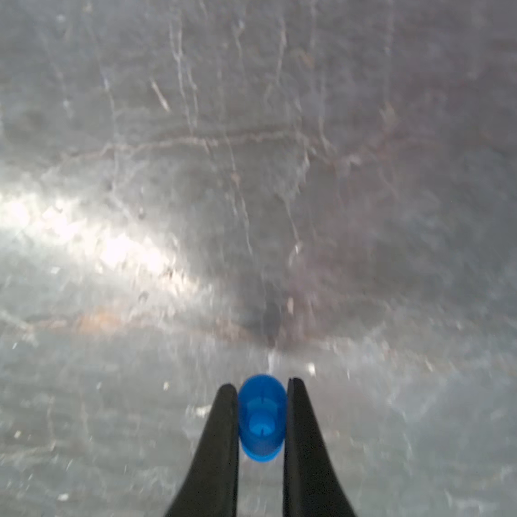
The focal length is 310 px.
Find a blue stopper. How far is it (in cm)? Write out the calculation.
Location: (261, 392)
Opposite edges: (238, 418), (285, 418)
Size in the image = 285 - 238 = 47 px
Actual size ~ 1.3 cm
Distance = focal length * actual size / size in the image = 310 * 1.3 / 47 = 8.6 cm
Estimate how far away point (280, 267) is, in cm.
9.8
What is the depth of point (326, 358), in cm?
11.5
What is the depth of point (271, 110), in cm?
7.9
